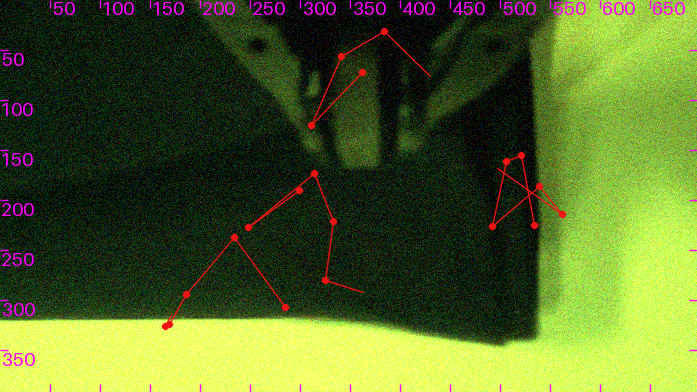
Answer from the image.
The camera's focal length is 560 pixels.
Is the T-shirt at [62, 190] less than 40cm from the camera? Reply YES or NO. YES
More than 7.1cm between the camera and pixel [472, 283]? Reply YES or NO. YES
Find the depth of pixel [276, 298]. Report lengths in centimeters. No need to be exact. 19
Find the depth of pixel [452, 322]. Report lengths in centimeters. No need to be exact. 18
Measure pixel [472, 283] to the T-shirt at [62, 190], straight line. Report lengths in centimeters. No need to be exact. 15
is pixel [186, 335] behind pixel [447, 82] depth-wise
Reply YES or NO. YES
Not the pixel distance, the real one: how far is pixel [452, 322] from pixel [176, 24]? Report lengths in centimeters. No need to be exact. 14
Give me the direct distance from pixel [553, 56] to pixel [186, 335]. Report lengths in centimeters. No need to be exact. 16
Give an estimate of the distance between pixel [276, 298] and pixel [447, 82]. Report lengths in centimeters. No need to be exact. 12
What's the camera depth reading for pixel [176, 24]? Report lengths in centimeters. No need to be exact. 19
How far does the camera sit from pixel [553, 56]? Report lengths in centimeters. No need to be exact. 18
